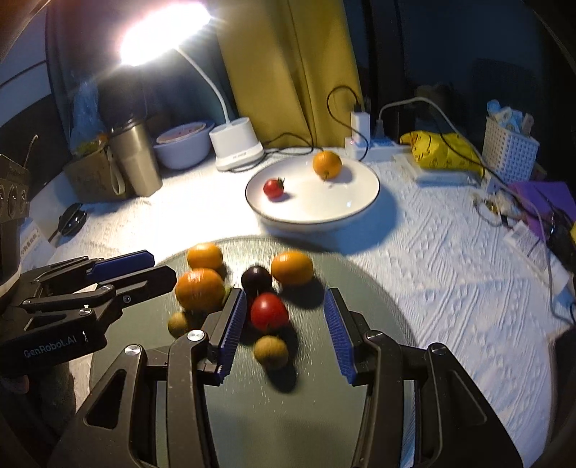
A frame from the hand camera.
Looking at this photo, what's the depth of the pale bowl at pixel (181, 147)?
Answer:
39.3 cm
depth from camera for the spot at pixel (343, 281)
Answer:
19.5 cm
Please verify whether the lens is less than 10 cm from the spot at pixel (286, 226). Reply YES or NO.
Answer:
NO
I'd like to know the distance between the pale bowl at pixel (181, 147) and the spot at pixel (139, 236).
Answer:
20.7 cm
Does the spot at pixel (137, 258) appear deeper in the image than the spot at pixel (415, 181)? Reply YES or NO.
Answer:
NO
